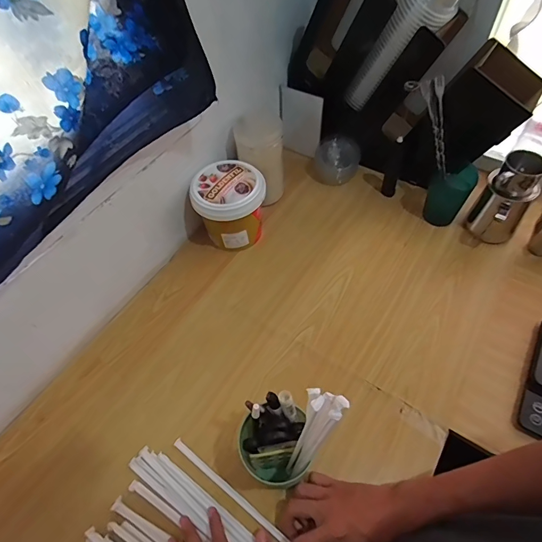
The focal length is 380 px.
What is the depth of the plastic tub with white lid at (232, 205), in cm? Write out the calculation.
Endpoints: (227, 159), (227, 250)
True span ≈ 16.9 cm
Apparent span = 250 - 159 = 91 px
Distance = focal length × true span / apparent span = 380 × 16.9 / 91 = 70.6 cm
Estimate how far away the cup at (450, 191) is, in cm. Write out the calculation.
Endpoints: (471, 163), (430, 224)
True span ≈ 13.9 cm
Apparent span = √((471 - 430)² + (224 - 163)²) = 73 px
Distance = focal length × true span / apparent span = 380 × 13.9 / 73 = 72.4 cm
